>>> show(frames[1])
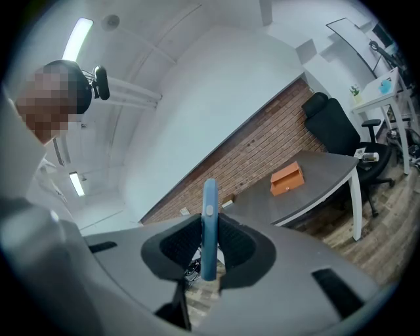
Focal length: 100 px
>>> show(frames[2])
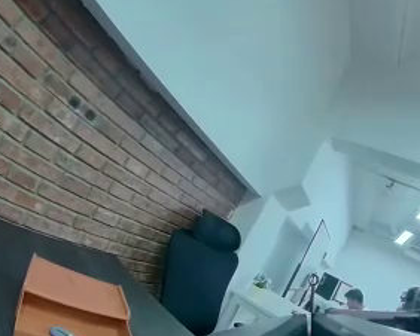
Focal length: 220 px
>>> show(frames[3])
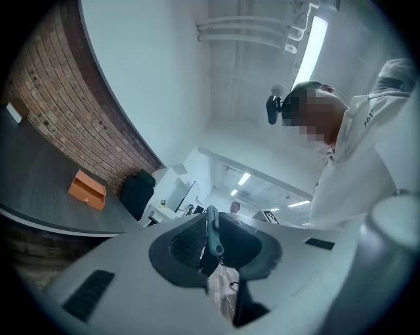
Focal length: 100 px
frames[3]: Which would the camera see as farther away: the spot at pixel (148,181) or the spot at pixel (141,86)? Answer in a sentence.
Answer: Of the spot at pixel (148,181) and the spot at pixel (141,86), the one sitting further away is the spot at pixel (148,181).
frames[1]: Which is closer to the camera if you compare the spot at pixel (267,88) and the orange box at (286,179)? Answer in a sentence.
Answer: Between the spot at pixel (267,88) and the orange box at (286,179), the one closer to the camera is the orange box at (286,179).
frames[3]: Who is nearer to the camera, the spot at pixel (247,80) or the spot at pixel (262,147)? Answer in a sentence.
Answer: Of the spot at pixel (247,80) and the spot at pixel (262,147), the lower depth value goes to the spot at pixel (247,80).
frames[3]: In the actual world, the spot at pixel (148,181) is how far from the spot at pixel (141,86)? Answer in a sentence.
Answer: The Euclidean distance from the spot at pixel (148,181) to the spot at pixel (141,86) measures 1.175 m.
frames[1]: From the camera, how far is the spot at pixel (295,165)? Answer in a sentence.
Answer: Along the camera's viewing axis, the spot at pixel (295,165) is 0.609 m out.
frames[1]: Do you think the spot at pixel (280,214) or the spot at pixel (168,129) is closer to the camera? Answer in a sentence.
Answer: Looking at the spot at pixel (280,214) and the spot at pixel (168,129), the camera sits closer to the spot at pixel (280,214).
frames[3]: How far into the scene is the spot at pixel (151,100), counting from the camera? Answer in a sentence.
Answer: Looking through the camera, the spot at pixel (151,100) is about 0.863 m away.
